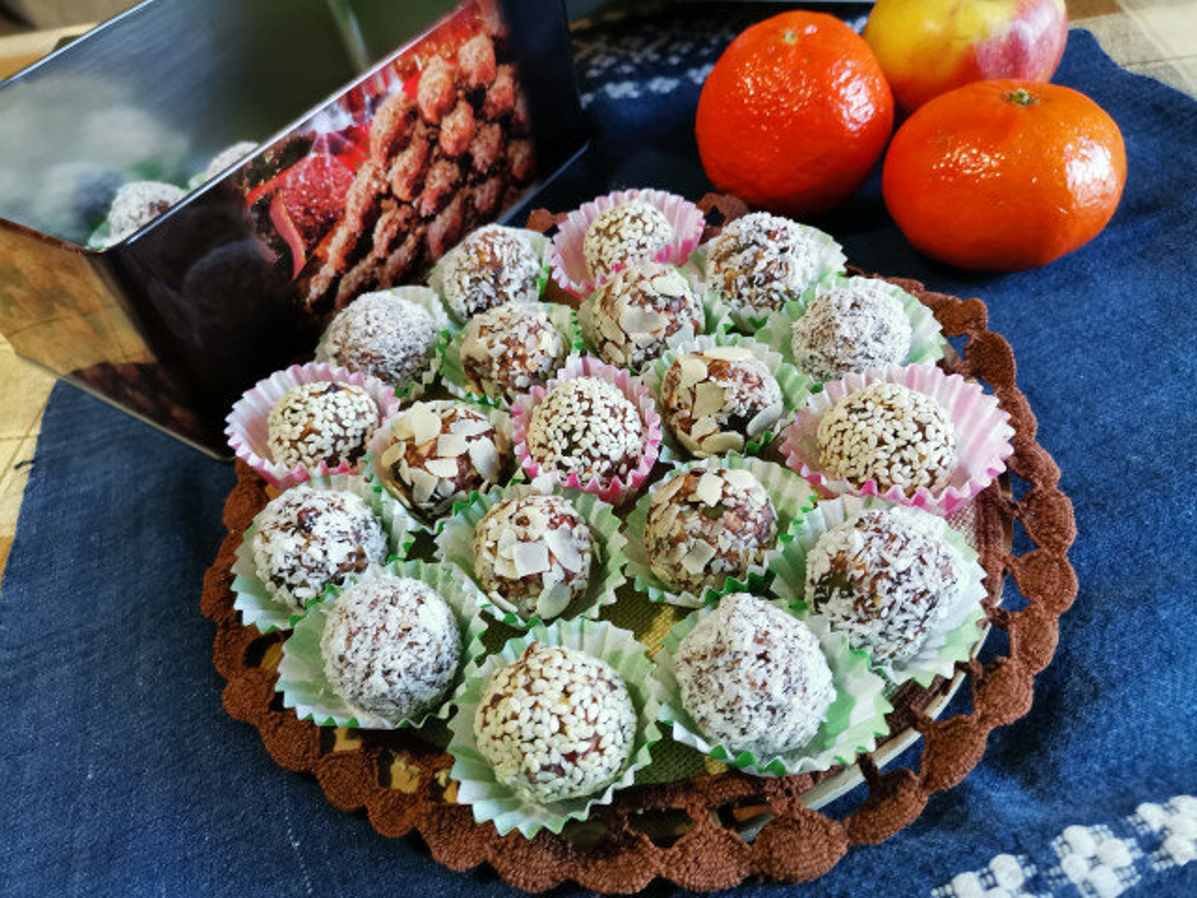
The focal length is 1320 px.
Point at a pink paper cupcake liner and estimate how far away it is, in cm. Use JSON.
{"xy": [958, 405], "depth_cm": 34.3}
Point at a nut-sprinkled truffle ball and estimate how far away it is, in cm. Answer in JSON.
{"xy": [556, 724], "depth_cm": 27.6}
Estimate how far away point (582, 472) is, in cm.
33.4
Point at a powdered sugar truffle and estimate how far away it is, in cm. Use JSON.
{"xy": [754, 678], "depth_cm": 27.6}
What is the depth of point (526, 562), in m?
0.311
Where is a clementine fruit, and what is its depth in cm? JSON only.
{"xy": [1005, 174], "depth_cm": 38.0}
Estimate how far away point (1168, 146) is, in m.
0.460
